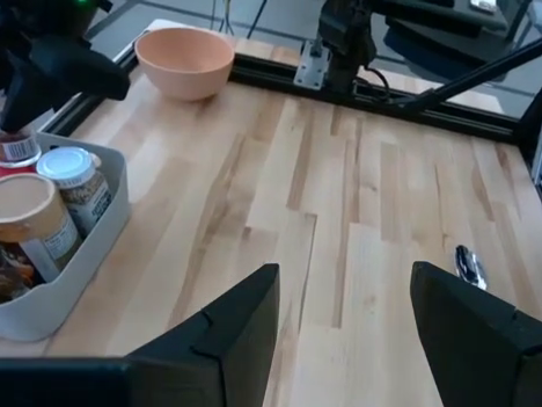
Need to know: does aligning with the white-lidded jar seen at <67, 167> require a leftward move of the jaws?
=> Yes
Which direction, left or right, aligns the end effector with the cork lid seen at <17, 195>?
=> Left
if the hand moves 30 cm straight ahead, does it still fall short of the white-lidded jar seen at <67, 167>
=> No
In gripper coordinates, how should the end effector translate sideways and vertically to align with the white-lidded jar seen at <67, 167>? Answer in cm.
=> 23.4 cm left, 2.2 cm down
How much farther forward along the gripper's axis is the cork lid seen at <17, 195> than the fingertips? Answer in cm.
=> 19.4 cm
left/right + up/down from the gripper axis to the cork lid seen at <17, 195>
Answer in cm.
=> 25.4 cm left, 3.6 cm down
